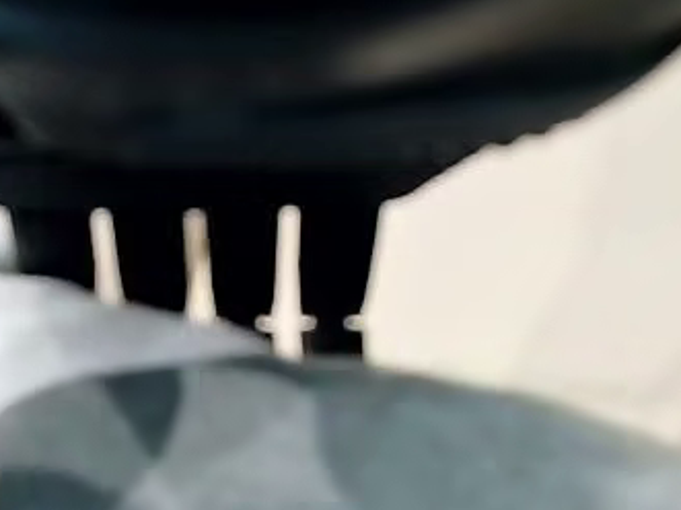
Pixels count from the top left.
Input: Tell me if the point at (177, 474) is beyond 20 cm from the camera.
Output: no
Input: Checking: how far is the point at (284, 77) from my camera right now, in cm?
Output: Relative to the camera, the point at (284, 77) sits at a depth of 5.9 cm.
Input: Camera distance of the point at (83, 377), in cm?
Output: The camera sees the point at (83, 377) at a depth of 11.7 cm.
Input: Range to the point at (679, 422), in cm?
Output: Measured from the camera, the point at (679, 422) is 31.1 cm away.
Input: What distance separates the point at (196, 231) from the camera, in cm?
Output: The point at (196, 231) appears at a camera distance of 14.0 cm.
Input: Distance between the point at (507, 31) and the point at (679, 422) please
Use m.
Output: A string stretched from the point at (507, 31) to the point at (679, 422) would measure 0.301 m.
